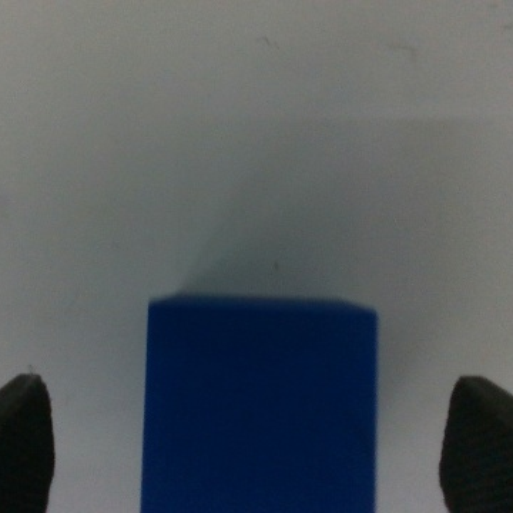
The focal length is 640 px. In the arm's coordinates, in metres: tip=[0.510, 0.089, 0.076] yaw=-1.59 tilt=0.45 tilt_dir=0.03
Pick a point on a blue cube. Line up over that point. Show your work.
Blue cube: pixel (262, 403)
Where the gripper would land: (240, 422)
Offset right in the image ≈ 0.004 m
Offset up in the image ≈ 0.004 m
Image right, in the arm's axes = (cos(yaw), sin(yaw)) = (cos(-1.59), sin(-1.59)) = (-0.019, -1.000)
Image up, in the arm's axes = (-sin(yaw), cos(yaw)) = (1.000, -0.019)
Move = offset right × image right + offset up × image up = 0.004 × (-0.019, -1.000) + 0.004 × (1.000, -0.019) = (0.004, -0.004) m
New position = tip + move = (0.510, 0.089) + (0.004, -0.004) = (0.514, 0.085) m
Distance to move = √(0.004² + (-0.004)²) = 0.006 m
Lined up to begin with (within 0.02 m)? 0.006 < 0.02, so yes
